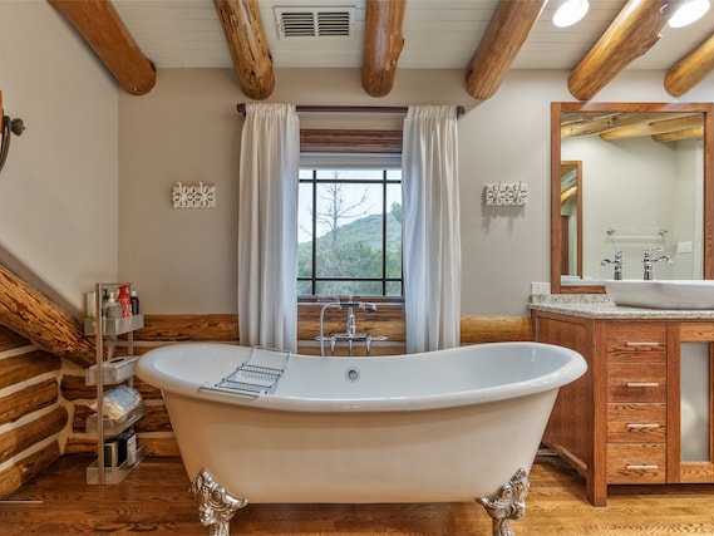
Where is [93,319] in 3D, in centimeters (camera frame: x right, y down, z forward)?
(-134, 26, 181)

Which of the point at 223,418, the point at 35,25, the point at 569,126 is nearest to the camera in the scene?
the point at 223,418

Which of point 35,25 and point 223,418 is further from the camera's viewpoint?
point 35,25

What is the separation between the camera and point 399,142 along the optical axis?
7.45 ft

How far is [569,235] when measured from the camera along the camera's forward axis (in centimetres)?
233

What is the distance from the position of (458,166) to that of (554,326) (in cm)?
107

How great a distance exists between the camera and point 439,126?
85.3 inches

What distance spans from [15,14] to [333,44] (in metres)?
1.44

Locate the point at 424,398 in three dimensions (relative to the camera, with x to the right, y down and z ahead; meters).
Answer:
(0.23, 0.44, 1.26)

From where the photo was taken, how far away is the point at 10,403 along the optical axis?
1.66 meters

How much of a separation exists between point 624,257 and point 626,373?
0.92m

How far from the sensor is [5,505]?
5.11 feet

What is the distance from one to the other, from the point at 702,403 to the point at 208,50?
311cm

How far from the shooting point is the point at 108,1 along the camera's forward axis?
1.70 meters

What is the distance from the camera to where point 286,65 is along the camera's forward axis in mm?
2199

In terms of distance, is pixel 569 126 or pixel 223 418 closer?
pixel 223 418

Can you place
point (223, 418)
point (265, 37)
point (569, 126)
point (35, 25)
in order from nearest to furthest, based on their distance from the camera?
point (223, 418) → point (35, 25) → point (265, 37) → point (569, 126)

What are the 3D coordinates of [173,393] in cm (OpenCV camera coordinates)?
(-67, 46, 132)

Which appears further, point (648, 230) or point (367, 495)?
point (648, 230)

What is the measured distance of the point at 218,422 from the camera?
1298mm

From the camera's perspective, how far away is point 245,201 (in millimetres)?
2079

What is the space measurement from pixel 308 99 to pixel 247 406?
1789mm

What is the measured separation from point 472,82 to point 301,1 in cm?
104
